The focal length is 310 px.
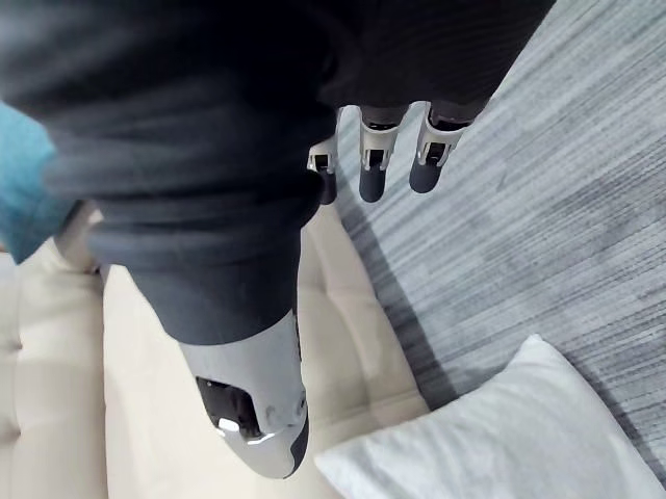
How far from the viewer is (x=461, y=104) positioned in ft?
0.28

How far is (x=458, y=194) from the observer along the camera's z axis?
2.001 feet

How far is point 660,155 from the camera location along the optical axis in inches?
16.96

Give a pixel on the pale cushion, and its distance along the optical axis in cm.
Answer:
(510, 438), 35.9 cm

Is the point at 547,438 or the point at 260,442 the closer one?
the point at 260,442

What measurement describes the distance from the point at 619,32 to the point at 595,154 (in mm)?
208

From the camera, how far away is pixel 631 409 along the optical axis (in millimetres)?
404

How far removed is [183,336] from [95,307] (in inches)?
35.95

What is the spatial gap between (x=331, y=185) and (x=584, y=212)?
507mm

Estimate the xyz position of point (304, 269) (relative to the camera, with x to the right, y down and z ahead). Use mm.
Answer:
(-37, 14, 555)

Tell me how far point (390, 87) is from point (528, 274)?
0.55 meters

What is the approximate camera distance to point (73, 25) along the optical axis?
0.108 ft

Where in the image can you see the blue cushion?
[21, 187]

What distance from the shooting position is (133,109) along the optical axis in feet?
0.13

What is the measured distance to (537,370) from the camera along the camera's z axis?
0.47 m

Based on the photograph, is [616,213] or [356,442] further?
[616,213]

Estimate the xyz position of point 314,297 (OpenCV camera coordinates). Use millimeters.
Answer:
(-17, 60, 518)

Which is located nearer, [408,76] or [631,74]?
[408,76]

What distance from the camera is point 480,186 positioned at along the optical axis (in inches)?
23.06
